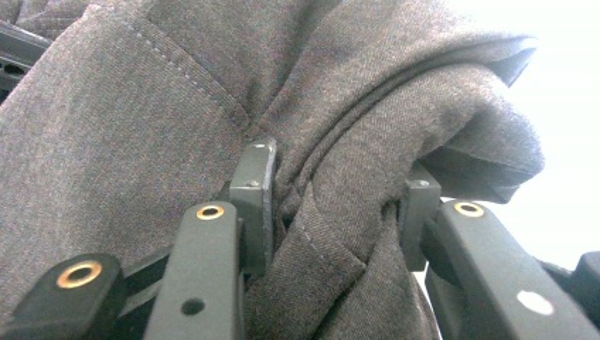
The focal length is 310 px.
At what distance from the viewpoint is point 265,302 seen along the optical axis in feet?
0.302

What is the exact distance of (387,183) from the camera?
0.283 ft

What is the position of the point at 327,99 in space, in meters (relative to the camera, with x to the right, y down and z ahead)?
(0.009, -0.021, 0.095)

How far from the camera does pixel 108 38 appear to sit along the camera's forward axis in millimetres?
105

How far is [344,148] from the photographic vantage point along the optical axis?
9.1cm

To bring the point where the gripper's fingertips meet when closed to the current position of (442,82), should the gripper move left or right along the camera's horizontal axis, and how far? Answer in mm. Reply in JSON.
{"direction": "right", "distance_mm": 31}

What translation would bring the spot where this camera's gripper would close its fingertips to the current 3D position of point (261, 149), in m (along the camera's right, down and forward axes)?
(-0.023, -0.014, 0.001)

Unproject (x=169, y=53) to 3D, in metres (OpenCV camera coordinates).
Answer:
(-0.049, -0.044, 0.116)

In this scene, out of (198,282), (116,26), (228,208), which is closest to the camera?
(198,282)

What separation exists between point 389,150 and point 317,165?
0.022 metres

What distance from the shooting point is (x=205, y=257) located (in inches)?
2.47

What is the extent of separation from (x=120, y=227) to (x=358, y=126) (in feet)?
0.315

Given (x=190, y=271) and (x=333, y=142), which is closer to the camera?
(x=190, y=271)

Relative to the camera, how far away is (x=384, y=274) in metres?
0.086

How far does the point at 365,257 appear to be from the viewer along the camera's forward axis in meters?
0.089

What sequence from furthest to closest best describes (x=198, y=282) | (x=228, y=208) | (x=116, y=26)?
(x=116, y=26)
(x=228, y=208)
(x=198, y=282)

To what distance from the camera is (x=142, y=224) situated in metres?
0.120

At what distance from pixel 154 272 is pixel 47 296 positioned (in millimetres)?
23

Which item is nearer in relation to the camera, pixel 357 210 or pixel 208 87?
pixel 357 210

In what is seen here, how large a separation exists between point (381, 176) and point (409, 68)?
3.2cm

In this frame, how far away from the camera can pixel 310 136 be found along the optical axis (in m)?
0.095

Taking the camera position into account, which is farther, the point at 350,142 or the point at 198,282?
the point at 350,142

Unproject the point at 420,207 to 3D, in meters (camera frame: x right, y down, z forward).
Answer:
(0.034, 0.011, 0.087)

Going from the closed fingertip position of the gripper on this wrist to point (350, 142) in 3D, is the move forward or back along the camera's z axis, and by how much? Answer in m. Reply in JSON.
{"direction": "back", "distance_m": 0.022}

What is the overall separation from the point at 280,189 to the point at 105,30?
0.264 feet

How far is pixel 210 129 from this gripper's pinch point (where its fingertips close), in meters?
0.053
